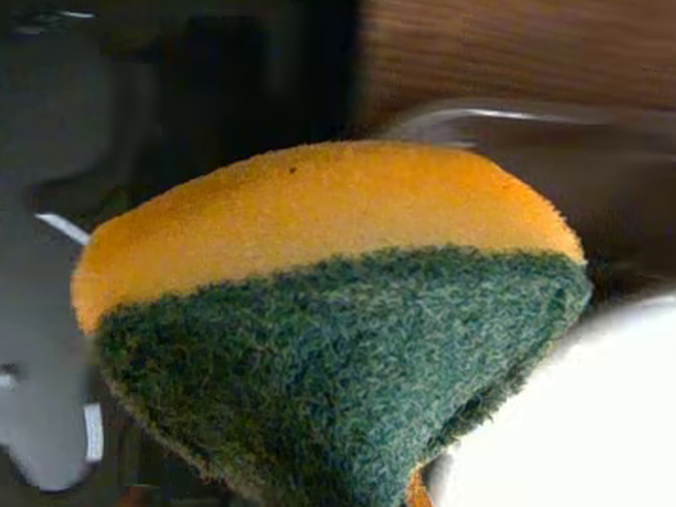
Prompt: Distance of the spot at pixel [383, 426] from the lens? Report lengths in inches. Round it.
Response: about 3 inches

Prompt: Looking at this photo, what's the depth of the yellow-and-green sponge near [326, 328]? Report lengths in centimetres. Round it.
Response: about 7 centimetres

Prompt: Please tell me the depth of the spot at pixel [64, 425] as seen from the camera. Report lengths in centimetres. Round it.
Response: about 20 centimetres

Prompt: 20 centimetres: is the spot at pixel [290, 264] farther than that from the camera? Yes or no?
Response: no

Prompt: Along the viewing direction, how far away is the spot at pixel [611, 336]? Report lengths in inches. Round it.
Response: about 7 inches

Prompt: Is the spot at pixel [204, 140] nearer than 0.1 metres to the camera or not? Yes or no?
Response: no

